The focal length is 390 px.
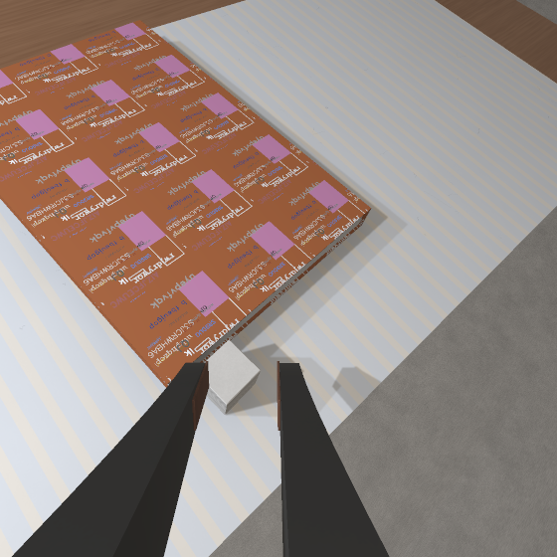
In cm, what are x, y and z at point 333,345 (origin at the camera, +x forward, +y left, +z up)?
(23.3, -3.3, -4.0)

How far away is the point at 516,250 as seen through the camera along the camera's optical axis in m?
1.195

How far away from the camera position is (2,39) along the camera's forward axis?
12.41 inches

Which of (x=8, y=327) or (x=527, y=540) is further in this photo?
(x=527, y=540)

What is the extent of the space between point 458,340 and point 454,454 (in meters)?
0.282

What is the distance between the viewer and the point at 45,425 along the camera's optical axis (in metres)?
0.191

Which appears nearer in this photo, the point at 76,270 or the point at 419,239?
the point at 76,270

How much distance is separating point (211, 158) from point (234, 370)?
0.483 feet

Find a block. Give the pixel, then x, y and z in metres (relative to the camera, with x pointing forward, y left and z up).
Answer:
[230, 376], at (0.185, 0.023, -0.047)

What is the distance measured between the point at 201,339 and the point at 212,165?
0.121 m

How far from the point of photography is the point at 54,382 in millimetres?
200

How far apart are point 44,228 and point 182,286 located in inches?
3.37

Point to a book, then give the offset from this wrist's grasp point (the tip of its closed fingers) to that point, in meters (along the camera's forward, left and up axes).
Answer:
(161, 192), offset (0.106, 0.060, 0.087)

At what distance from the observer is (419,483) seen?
83.7cm

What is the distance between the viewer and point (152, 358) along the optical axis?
19.3 cm

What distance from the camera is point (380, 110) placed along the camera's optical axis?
0.344m

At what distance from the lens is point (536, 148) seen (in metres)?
0.353

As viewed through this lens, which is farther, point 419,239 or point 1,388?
point 419,239

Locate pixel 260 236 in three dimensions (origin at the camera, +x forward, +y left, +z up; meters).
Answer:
(0.237, 0.011, 0.026)
